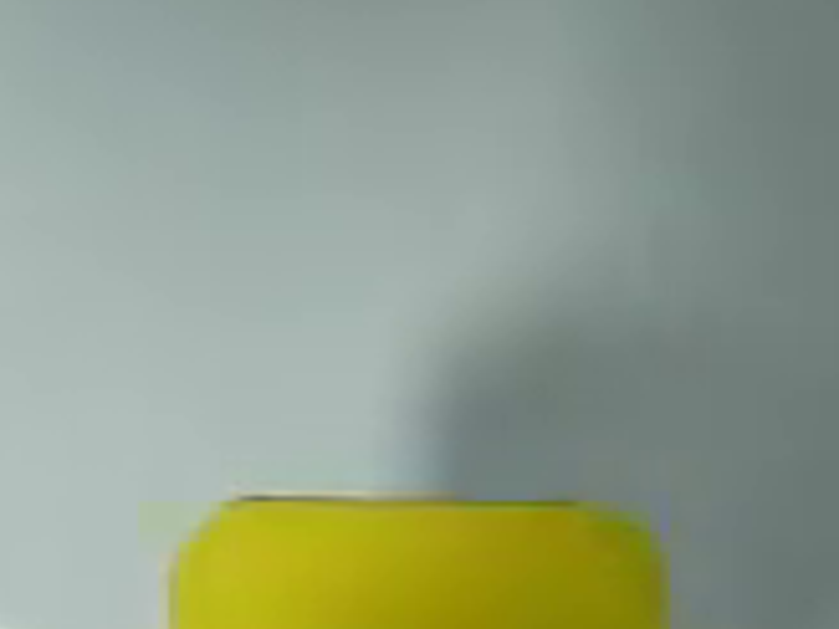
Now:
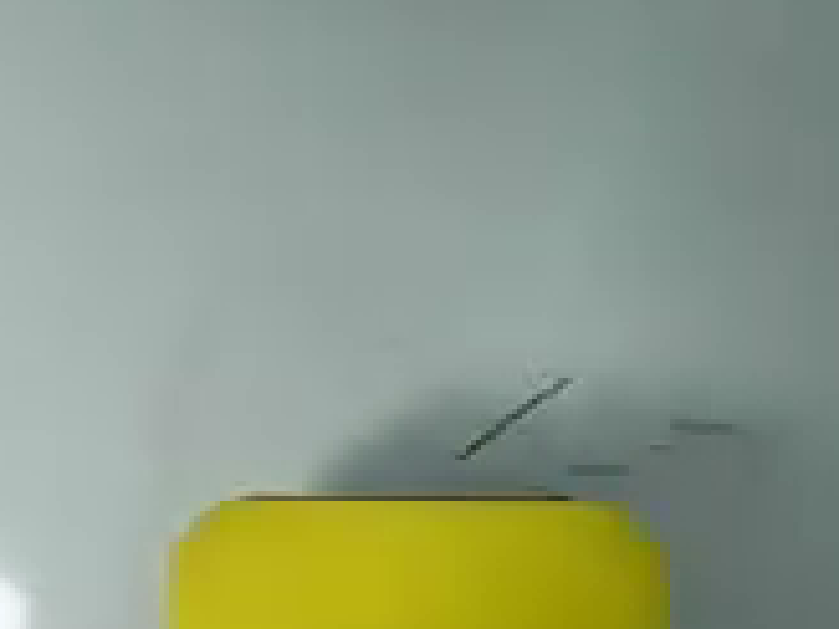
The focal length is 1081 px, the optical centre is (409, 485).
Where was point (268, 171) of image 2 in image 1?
out of view
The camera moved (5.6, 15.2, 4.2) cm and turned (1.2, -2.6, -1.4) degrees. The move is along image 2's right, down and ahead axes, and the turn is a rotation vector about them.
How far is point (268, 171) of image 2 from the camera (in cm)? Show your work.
In image 1: out of view, so can't triangulate
Estimated depth ~ 14.8 cm
